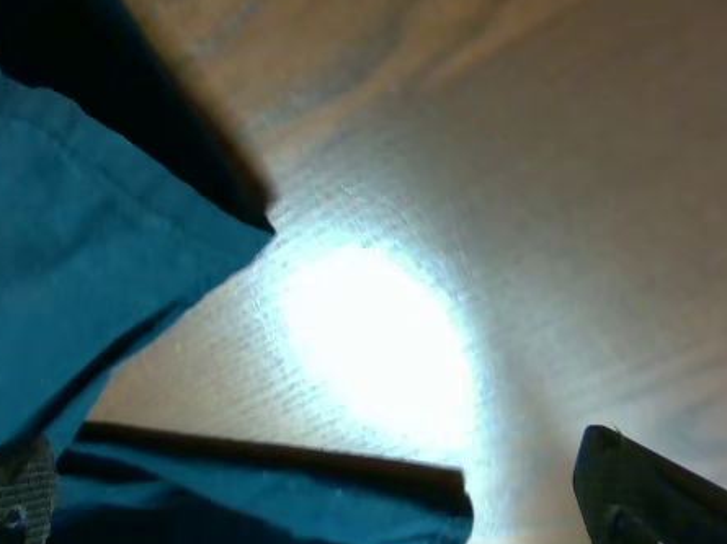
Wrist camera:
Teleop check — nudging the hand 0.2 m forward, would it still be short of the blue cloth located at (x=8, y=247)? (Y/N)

N

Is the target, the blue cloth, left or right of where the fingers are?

Left

